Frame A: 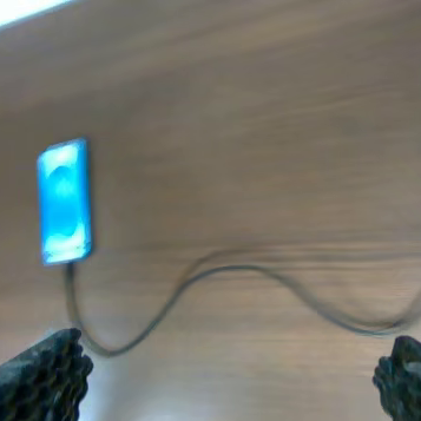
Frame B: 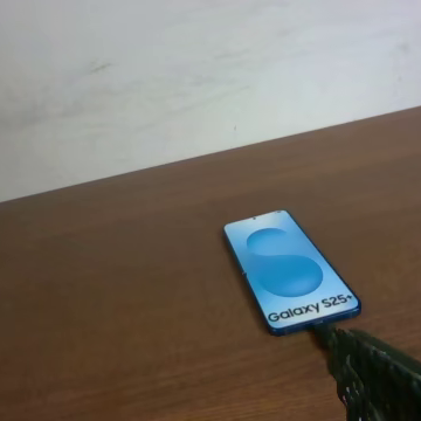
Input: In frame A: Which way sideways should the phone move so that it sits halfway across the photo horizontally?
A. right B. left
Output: A
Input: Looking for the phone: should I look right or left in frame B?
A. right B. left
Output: A
